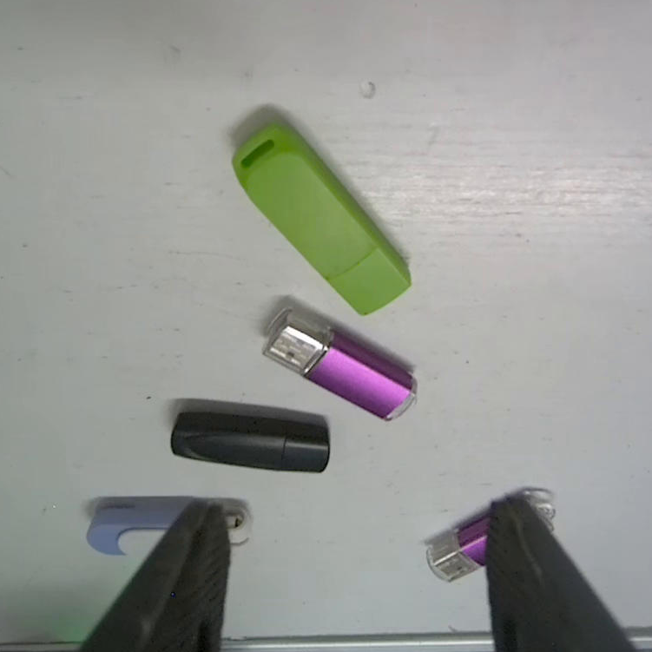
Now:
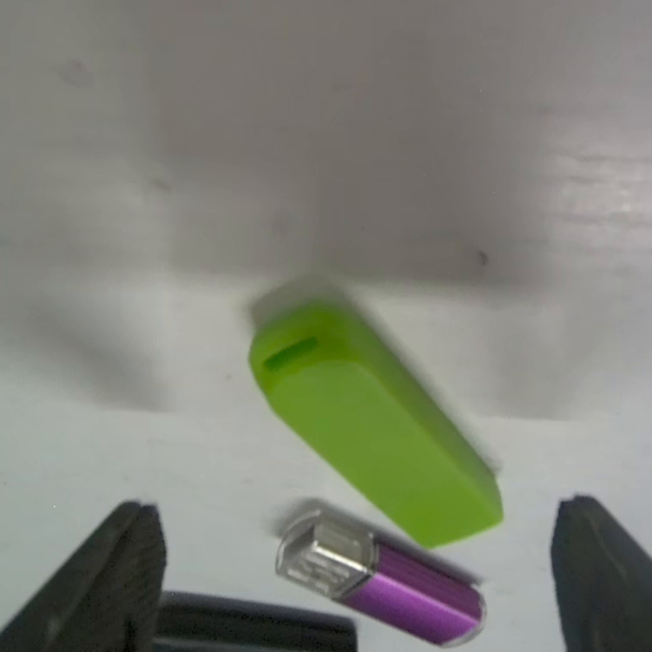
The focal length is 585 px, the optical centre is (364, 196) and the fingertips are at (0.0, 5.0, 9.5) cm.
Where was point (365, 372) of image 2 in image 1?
[307, 168]
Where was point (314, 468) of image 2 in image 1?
[283, 261]
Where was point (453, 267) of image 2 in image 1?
[353, 97]
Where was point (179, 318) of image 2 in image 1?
[186, 147]
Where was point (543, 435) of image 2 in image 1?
[431, 220]
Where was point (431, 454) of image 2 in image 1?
[359, 235]
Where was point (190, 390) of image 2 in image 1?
[196, 204]
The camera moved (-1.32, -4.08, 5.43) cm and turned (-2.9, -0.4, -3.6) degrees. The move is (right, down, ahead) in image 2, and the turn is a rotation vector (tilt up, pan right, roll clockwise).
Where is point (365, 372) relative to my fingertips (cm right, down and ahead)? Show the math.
Match in image 1: (307, 168)
Lens distortion: small
Without the rotation = (307, 168) rotated by (2.9, 0.4, 3.6) degrees = (314, 135)
Shift in y = 135 − 372 = -237 px
Pixels from centre = 135 − 196 = -61 px
Depth = (focal length × move down − pixels from centre × move ahead) / shift = (585 × (-4.08) − (-61) × 5.43) / (-237) = (-2386.8 − (-331.23)) / (-237) = -2055.57 / (-237) = 8.7 cm
Right of the camera = (x − centre x) × depth / focal length = (365 − 364) × 8.7 / 585 = 0.0 cm
Down from the camera = (y − centre y) × depth / focal length = (372 − 196) × 8.7 / 585 = 2.6 cm
Offset = (right, down, depth) − fingertips = (0.0, 2.6, 8.7) − (0.0, 5.0, 9.5) = (0.0, -2.4, -0.8) cm
Between the fingers? no
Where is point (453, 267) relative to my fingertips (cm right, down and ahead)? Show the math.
Match in image 1: (353, 97)
Lens distortion: small
Without the rotation = (353, 97) rotated by (2.9, 0.4, 3.6) degrees = (364, 66)
Shift in y = 66 − 267 = -201 px
Pixels from centre = 66 − 196 = -130 px
Depth = (focal length × move down − pixels from centre × move ahead) / shift = (585 × (-4.08) − (-130) × 5.43) / (-201) = (-2386.8 − (-705.9)) / (-201) = -1680.9 / (-201) = 8.4 cm
Right of the camera = (x − centre x) × depth / focal length = (453 − 364) × 8.4 / 585 = 1.3 cm
Down from the camera = (y − centre y) × depth / focal length = (267 − 196) × 8.4 / 585 = 1.0 cm
Offset = (right, down, depth) − fingertips = (1.3, 1.0, 8.4) − (0.0, 5.0, 9.5) = (1.3, -4.0, -1.1) cm
Between the fingers? no
